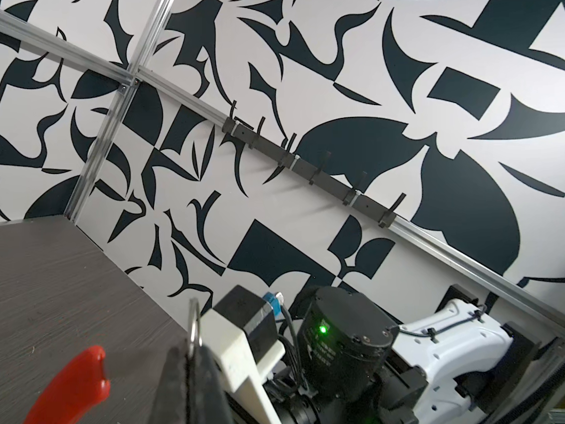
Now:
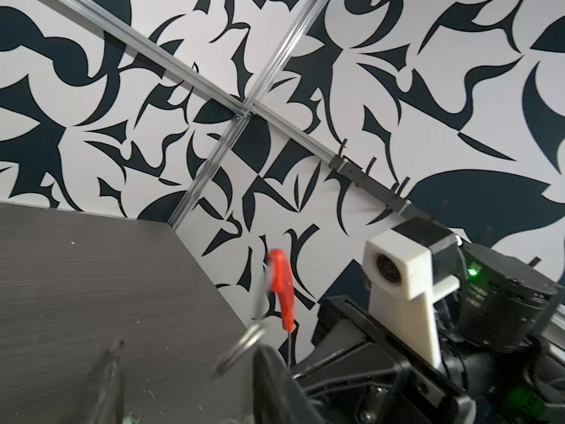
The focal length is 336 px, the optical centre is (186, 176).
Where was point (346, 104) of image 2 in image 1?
[232, 62]
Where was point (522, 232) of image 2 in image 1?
[389, 170]
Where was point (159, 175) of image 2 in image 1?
[41, 165]
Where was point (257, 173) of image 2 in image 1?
[152, 146]
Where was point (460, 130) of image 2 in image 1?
[335, 80]
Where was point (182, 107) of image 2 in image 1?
[53, 83]
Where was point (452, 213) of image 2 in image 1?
[335, 162]
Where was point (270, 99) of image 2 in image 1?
[155, 63]
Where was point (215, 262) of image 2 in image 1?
[122, 246]
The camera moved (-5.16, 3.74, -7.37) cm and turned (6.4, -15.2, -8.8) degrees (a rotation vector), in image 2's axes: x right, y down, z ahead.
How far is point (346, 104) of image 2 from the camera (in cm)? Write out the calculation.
Match in image 1: (232, 62)
Lens distortion: small, but non-square pixels can throw off triangulation
Estimated depth ≈ 85.6 cm
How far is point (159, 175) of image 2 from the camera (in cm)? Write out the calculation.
Match in image 1: (41, 165)
Lens distortion: small
Without the rotation = (41, 165) rotated by (-6.4, 15.2, 8.8) degrees = (138, 188)
Parallax in x = 138 - 159 = -21 px
Pixels from centre = 138 - 186 = -48 px
Depth = (focal length × move right - pixels from centre × move ahead) / parallax = (336 × (-5.16) - (-48) × (-7.37)) / (-21) = (-1733.76 - 353.76) / (-21) = -2087.52 / (-21) = 99.4 cm
